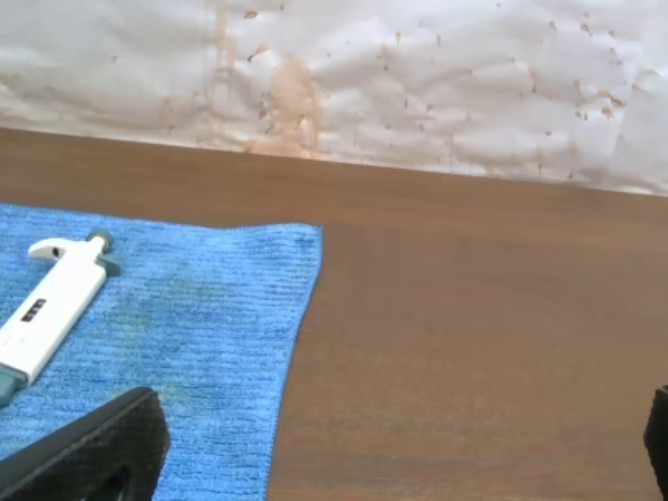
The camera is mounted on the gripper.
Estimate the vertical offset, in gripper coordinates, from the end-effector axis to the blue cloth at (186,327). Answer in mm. 135 millimeters down.
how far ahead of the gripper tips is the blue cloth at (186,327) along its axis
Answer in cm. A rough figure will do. 20 centimeters.
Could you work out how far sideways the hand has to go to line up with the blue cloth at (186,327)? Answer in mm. 156 millimeters left.
